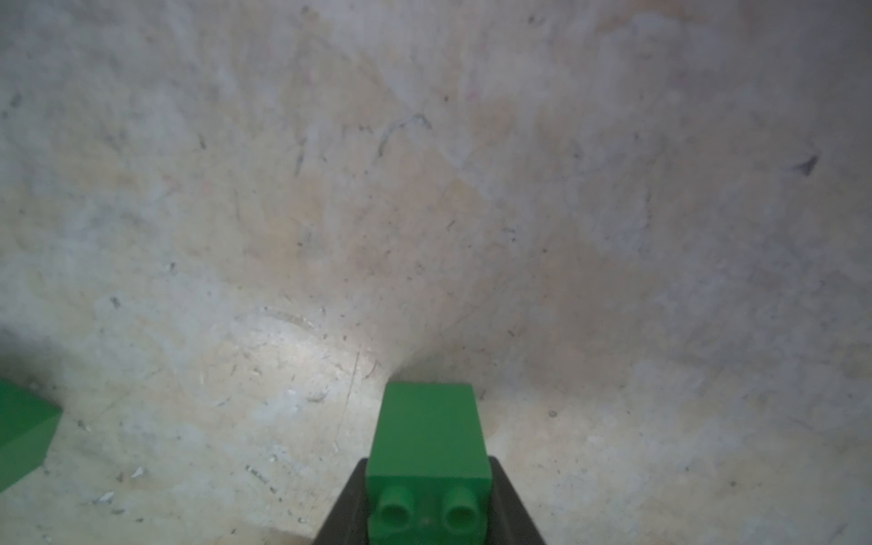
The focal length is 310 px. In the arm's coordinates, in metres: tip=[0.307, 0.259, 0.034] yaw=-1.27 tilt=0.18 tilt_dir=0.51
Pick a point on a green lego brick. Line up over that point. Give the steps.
Green lego brick: pixel (427, 438)
Going straight down, the gripper lands at: (432, 463)
Gap right in the image: about -0.002 m
Gap up in the image: about 0.013 m
Image right, in the arm's axes = (cos(yaw), sin(yaw)) = (cos(-1.27), sin(-1.27)) = (0.296, -0.955)
Image up, in the arm's axes = (-sin(yaw), cos(yaw)) = (0.955, 0.296)
Move = gap right * image right + gap up * image up = -0.002 * (0.296, -0.955) + 0.013 * (0.955, 0.296) = (0.012, 0.006) m
Target = tip + move = (0.307, 0.259) + (0.012, 0.006) = (0.319, 0.265) m
Distance to move = sqrt(0.012^2 + 0.006^2) = 0.013 m
Lined up before moving (within 0.02 m)? 0.013 < 0.02, so yes
